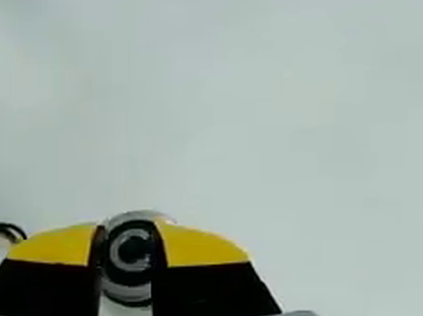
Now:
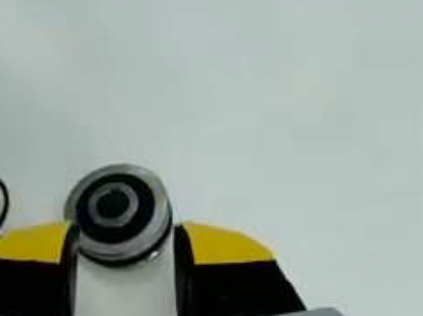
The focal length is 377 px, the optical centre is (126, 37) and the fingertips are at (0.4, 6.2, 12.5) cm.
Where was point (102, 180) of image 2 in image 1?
[121, 226]
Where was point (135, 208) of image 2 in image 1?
[150, 253]
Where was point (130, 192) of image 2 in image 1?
[146, 237]
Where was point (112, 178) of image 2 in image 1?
[131, 224]
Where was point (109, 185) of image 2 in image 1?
[128, 232]
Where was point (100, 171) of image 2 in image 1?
[117, 218]
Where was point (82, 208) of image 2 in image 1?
[104, 252]
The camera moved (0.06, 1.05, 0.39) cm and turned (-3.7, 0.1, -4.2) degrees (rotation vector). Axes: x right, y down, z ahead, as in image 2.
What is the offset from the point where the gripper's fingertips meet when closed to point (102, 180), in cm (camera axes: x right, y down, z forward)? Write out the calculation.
In image 1: (121, 226)
Lens distortion: too large to triangulate
Depth ≈ 14.6 cm
Right of the camera ≈ -1.0 cm
Down from the camera ≈ 5.8 cm
Offset = (right, down, depth) - fingertips = (-1.0, 5.8, 14.6) - (0.4, 6.2, 12.5) = (-1.4, -0.4, 2.1) cm
Would closing now pinch that exact spot? no
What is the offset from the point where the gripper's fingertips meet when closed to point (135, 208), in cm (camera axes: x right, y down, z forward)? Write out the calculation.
In image 1: (150, 253)
Lens distortion: too large to triangulate
Depth ≈ 13.2 cm
Right of the camera ≈ 0.3 cm
Down from the camera ≈ 6.5 cm
Offset = (right, down, depth) - fingertips = (0.3, 6.5, 13.2) - (0.4, 6.2, 12.5) = (-0.1, 0.3, 0.7) cm
Would closing now pinch that exact spot? maybe
